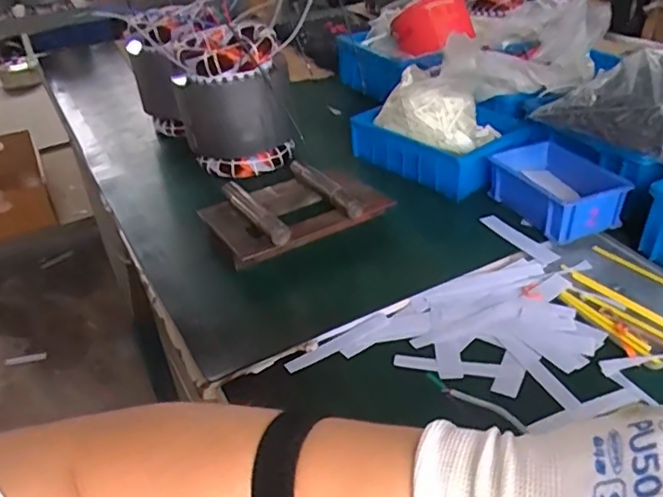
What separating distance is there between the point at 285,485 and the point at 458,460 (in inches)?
3.11

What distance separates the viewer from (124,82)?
47.27 inches

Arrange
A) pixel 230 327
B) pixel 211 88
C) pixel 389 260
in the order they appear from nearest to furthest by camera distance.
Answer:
pixel 230 327 < pixel 389 260 < pixel 211 88

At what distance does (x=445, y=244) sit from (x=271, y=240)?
215 mm

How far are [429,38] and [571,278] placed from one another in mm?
516

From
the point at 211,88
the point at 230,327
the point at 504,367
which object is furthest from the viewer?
the point at 211,88

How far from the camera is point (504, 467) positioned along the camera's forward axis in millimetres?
228

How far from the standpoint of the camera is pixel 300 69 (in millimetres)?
1153

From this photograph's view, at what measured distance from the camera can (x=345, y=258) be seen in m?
0.649

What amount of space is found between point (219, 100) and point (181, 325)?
35.5cm

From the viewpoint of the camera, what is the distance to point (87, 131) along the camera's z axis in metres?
1.039

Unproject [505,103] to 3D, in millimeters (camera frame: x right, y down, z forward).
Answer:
(240, -199, 806)

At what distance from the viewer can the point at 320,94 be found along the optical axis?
1.164 meters

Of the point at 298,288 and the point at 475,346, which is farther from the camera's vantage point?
the point at 298,288

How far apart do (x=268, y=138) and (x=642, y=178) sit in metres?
0.482

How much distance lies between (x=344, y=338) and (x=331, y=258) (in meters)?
0.124

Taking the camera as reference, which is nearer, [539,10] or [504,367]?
[504,367]

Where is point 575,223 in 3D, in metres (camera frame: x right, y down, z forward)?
(0.264, -0.027, 0.633)

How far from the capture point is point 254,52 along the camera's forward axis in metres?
0.761

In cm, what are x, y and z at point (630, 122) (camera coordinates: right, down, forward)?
(32.0, -13.5, 62.8)

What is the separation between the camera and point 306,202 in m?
0.747

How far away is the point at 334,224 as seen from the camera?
0.669 meters

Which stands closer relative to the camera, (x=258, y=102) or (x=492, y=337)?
(x=492, y=337)
